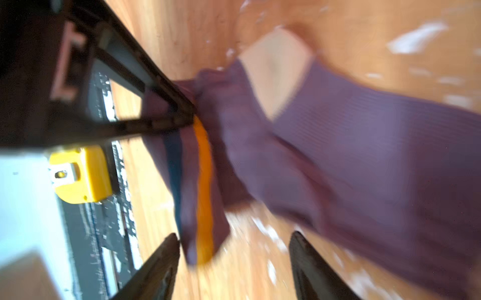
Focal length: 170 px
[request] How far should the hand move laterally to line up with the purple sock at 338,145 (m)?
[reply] 0.064m to the right
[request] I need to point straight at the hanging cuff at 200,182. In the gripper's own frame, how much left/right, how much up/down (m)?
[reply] 0.018m to the left, then 0.027m up
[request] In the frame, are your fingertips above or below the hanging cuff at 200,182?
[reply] below
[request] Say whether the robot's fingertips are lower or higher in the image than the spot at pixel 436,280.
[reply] higher
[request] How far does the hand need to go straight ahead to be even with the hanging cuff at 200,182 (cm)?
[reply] 1.6cm
